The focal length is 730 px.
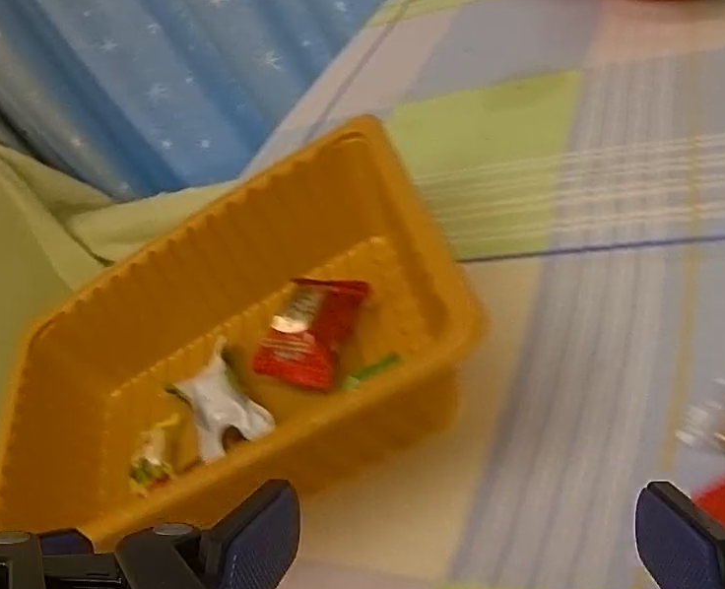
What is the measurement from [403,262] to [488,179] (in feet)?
0.28

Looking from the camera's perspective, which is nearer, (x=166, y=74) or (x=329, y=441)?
(x=329, y=441)

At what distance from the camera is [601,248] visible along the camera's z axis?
0.35 metres

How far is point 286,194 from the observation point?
433mm

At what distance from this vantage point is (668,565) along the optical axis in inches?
4.25

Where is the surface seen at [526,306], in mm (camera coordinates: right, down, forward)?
(78, 6, 347)

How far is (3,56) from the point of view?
3.738 feet

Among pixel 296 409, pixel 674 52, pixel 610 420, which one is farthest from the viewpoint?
pixel 674 52

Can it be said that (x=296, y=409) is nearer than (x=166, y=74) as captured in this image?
Yes

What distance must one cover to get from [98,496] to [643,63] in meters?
0.43

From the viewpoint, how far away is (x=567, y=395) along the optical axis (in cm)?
30.1

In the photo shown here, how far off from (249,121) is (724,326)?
969 millimetres

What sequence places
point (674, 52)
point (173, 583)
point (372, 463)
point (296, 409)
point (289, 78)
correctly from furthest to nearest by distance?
1. point (289, 78)
2. point (674, 52)
3. point (296, 409)
4. point (372, 463)
5. point (173, 583)

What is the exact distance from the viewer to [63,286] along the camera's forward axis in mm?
1277

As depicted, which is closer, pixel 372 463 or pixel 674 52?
pixel 372 463

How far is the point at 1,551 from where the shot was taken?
8.4cm

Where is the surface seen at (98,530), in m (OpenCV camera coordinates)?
(-0.113, 0.096, 0.285)

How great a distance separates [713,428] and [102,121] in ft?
3.95

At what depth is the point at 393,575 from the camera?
282mm

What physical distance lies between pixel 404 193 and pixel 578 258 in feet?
0.30

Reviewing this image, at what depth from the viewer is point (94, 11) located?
3.432ft

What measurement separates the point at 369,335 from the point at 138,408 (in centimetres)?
16.6

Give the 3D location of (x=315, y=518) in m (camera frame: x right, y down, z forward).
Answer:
(-0.023, 0.100, 0.323)
